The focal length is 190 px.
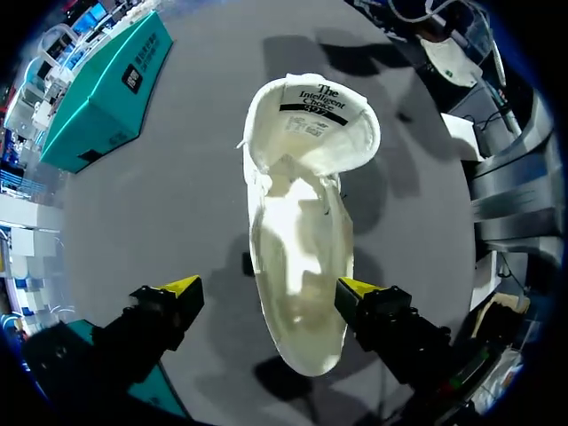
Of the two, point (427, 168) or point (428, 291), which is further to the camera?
point (427, 168)

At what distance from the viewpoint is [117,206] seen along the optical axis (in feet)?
0.808

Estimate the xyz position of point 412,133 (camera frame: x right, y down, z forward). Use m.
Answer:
(0.227, -0.134, 0.237)

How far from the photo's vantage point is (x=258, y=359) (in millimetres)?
205

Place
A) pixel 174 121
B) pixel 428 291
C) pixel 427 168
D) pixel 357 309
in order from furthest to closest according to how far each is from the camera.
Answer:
1. pixel 174 121
2. pixel 427 168
3. pixel 428 291
4. pixel 357 309

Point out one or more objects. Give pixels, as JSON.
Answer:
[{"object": "shoe", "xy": [297, 223]}]

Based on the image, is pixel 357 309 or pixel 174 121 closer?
pixel 357 309

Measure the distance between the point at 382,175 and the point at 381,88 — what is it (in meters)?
0.184

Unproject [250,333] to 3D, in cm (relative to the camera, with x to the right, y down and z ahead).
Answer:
(-3.6, 16.1, 21.2)

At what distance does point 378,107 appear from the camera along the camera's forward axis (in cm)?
24.6

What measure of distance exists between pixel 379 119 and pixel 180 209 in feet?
1.089

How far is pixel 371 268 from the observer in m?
0.215

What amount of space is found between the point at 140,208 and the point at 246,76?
286mm

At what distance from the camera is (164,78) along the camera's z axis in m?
0.282

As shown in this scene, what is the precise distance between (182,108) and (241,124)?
0.128 meters

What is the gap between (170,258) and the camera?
0.755 ft

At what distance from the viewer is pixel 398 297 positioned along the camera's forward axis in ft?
0.209

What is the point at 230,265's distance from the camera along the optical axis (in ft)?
0.740
